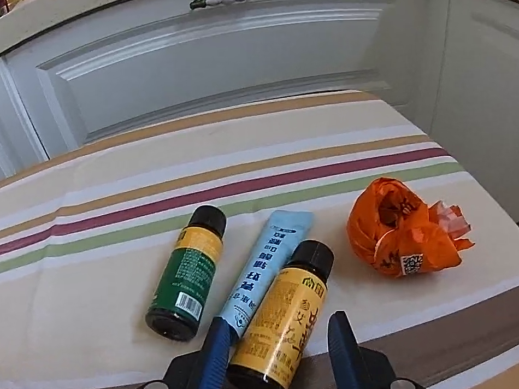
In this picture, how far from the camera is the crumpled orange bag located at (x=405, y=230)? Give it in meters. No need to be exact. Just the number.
0.14

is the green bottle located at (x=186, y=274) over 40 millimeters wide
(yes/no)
no

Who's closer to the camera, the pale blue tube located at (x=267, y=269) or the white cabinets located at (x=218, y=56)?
pale blue tube

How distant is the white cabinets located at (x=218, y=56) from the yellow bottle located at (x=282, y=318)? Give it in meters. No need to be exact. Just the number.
0.54

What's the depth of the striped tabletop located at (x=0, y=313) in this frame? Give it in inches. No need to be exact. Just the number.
6

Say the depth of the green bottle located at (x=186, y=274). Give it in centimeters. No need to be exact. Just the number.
14

